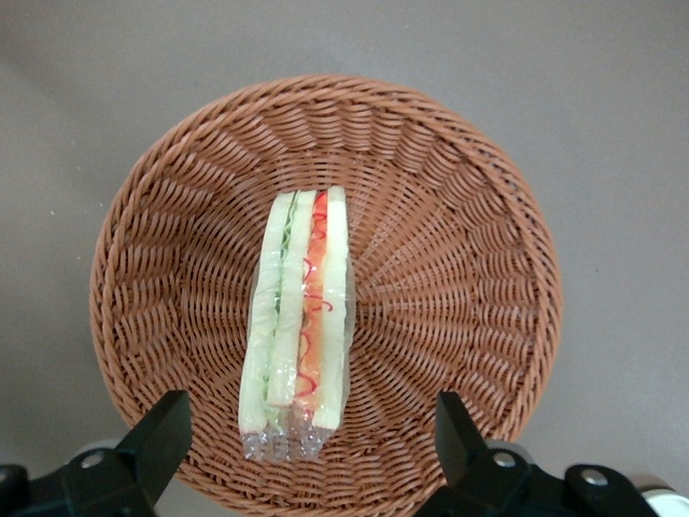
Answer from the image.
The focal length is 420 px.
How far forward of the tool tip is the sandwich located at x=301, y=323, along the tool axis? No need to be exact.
Around 5 cm to go.
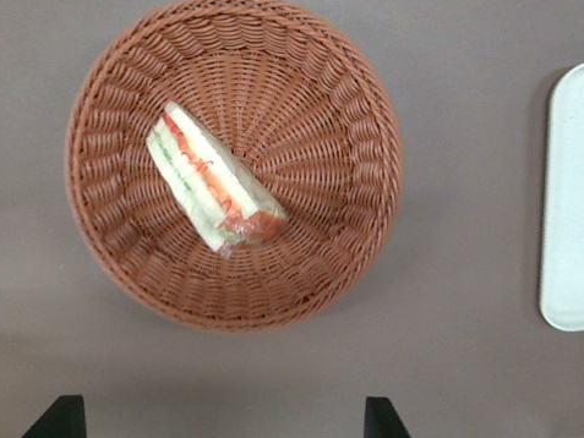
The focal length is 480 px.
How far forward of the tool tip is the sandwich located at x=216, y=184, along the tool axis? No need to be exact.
Around 21 cm to go.
